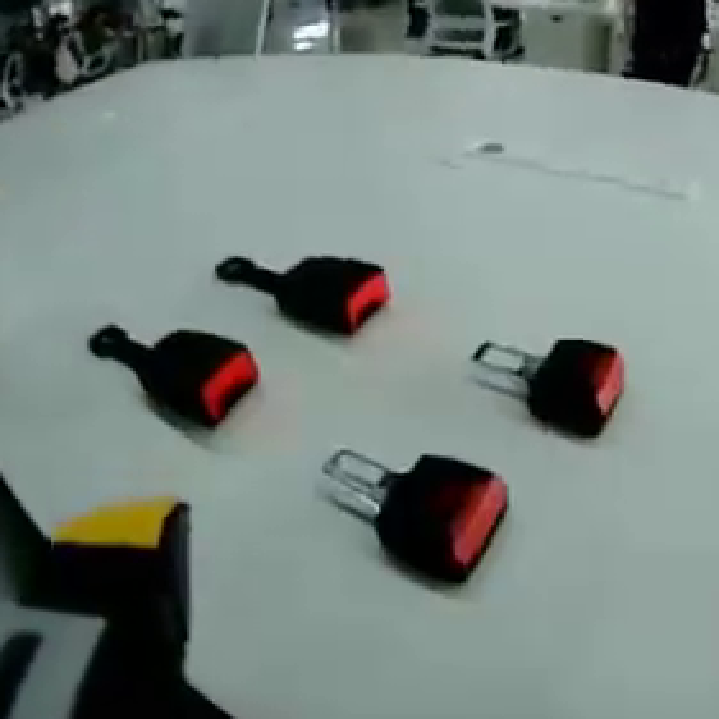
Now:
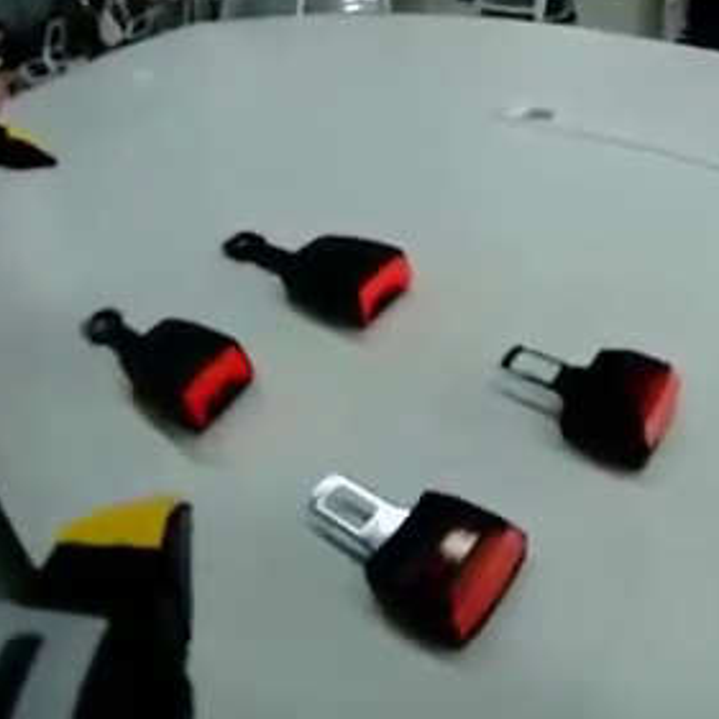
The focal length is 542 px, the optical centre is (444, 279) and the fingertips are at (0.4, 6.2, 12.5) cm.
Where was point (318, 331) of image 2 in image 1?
[310, 339]
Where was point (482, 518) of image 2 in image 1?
[471, 472]
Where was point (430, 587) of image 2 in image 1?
[433, 527]
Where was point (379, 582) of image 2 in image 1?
[385, 534]
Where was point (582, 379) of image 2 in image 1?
[542, 366]
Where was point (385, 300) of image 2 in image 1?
[368, 311]
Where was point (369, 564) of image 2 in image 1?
[376, 521]
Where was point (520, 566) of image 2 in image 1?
[505, 512]
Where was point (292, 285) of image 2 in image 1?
[284, 301]
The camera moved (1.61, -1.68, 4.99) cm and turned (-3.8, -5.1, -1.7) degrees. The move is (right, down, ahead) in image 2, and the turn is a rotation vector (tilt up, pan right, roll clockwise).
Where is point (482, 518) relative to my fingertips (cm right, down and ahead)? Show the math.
Same point in image 1: (471, 472)
Lens distortion: too large to triangulate
Depth ≈ 18.5 cm
Right of the camera ≈ 1.4 cm
Down from the camera ≈ 8.8 cm
Offset = (right, down, depth) − fingertips = (1.4, 8.8, 18.5) − (0.4, 6.2, 12.5) = (1.0, 2.6, 6.0) cm
Between the fingers? no
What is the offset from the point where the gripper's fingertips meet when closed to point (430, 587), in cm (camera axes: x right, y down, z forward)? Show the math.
Same point in image 1: (433, 527)
Lens distortion: too large to triangulate
Depth ≈ 16.6 cm
Right of the camera ≈ -0.5 cm
Down from the camera ≈ 10.7 cm
Offset = (right, down, depth) − fingertips = (-0.5, 10.7, 16.6) − (0.4, 6.2, 12.5) = (-0.9, 4.5, 4.1) cm
Between the fingers? no
